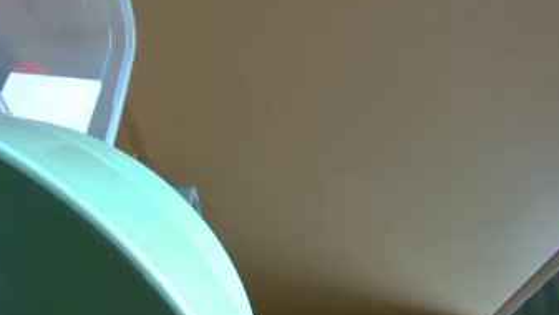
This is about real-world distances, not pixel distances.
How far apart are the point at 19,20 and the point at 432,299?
104.4 cm

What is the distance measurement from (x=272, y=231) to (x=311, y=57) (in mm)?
389

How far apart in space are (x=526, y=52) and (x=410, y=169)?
0.802 ft

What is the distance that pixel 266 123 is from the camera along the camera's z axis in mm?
752

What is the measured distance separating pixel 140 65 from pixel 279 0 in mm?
190

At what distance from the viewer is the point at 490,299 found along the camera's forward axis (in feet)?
3.90

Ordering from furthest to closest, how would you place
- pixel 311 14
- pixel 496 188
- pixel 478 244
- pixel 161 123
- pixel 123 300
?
pixel 478 244
pixel 496 188
pixel 161 123
pixel 311 14
pixel 123 300

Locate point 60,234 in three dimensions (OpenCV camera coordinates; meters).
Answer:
(-0.049, 0.017, 0.119)

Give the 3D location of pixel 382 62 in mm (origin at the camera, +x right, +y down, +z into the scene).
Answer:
(126, -116, 675)

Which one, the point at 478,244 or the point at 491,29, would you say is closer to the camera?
the point at 491,29

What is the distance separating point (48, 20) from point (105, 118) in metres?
0.10

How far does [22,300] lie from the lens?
0.413 feet

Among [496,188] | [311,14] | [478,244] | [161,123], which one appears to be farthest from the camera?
[478,244]

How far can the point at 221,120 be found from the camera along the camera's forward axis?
0.74m

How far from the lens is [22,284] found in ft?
0.41

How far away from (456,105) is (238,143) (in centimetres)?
30.5

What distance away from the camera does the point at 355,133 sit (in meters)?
0.77

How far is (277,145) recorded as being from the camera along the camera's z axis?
2.578 feet

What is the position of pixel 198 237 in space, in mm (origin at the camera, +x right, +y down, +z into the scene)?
(-15, 15, 97)

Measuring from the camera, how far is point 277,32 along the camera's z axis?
636 millimetres

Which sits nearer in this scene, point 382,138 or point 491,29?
point 491,29

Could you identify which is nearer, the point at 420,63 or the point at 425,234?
the point at 420,63

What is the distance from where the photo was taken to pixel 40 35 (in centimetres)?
36.9
